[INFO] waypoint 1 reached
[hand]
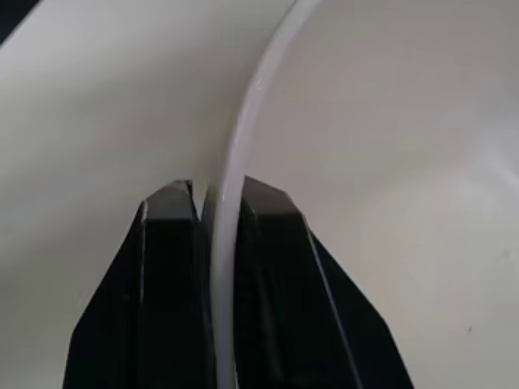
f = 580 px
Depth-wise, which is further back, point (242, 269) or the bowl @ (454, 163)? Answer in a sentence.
The more distant is the bowl @ (454, 163).
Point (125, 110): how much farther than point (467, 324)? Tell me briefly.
by 0.117 m
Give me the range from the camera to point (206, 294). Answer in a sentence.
Its depth is about 0.072 m.
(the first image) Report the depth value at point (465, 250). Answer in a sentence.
The camera is 0.153 m from point (465, 250).
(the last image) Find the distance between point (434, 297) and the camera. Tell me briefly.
0.150 m or so.
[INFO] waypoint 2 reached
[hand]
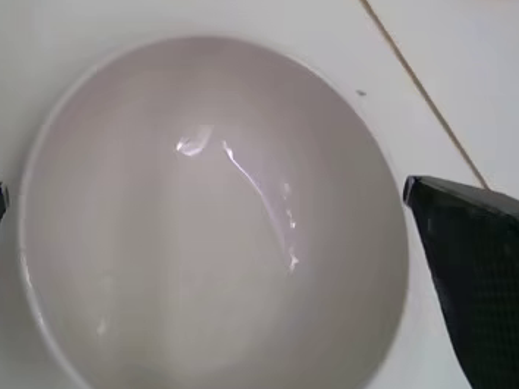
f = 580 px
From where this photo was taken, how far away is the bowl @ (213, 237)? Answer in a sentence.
I'd say 0.222 m.
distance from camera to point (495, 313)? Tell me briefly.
Somewhere near 0.083 m.
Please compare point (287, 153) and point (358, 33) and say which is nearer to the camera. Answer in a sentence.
I'd say point (287, 153).
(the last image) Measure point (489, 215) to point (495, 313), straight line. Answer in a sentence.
I'd say 0.013 m.
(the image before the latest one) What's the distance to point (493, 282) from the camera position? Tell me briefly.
Approximately 0.155 m.
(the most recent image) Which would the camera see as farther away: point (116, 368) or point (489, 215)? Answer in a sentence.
Point (116, 368) is the farther one.
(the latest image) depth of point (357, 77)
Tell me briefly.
About 0.273 m.
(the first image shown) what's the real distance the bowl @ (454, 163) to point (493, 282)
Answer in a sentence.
That's roughly 0.032 m.
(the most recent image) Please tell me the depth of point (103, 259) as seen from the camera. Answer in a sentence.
The camera is 0.205 m from point (103, 259).
